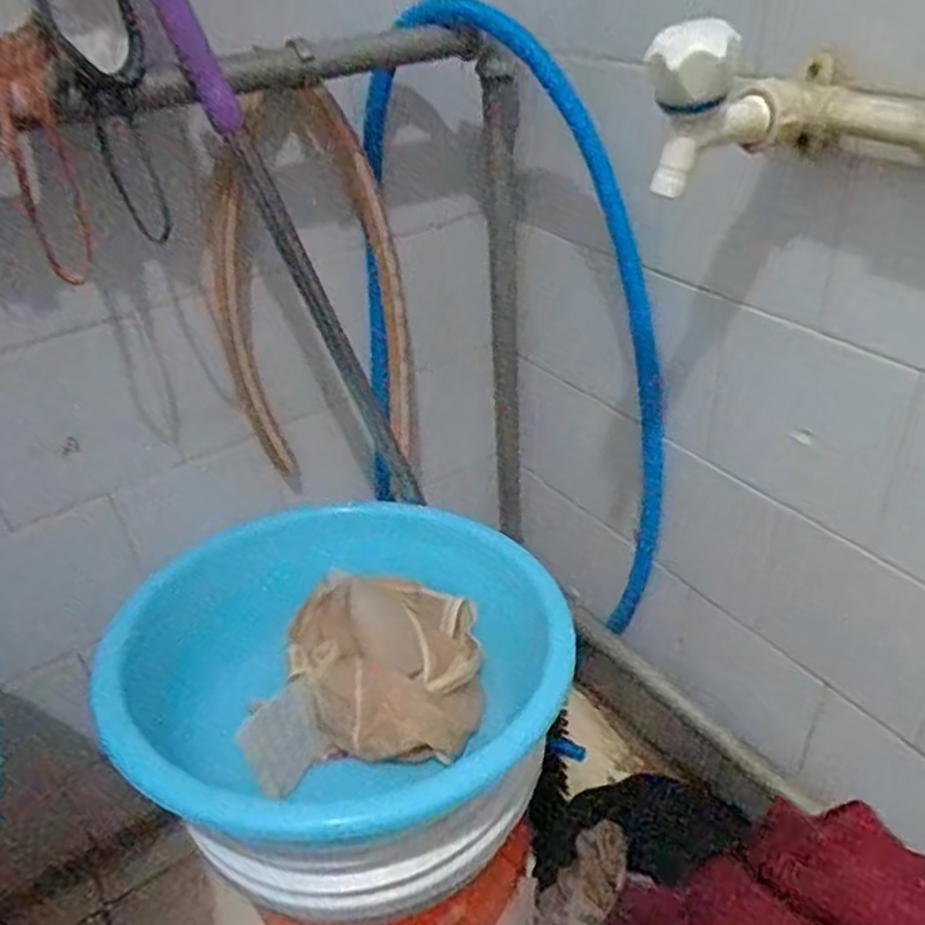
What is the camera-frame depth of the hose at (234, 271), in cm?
70.3
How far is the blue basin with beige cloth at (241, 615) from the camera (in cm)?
63.5
